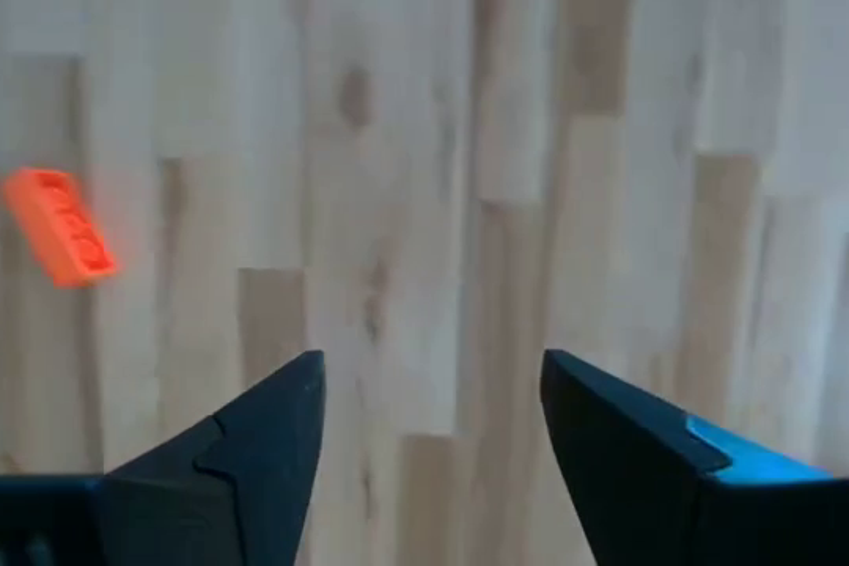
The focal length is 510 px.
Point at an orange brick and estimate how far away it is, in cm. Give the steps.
Pixel: (58, 227)
Edges: (29, 168), (87, 285)
Size in pixels = √((87 - 29)² + (285 - 168)²) = 131 px
Real size ≈ 6.8 cm
Depth = focal length × real size / size in pixels = 510 × 6.8 / 131 = 26.5 cm
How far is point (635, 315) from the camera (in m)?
0.306
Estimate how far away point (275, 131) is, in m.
0.294
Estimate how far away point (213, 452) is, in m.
0.063
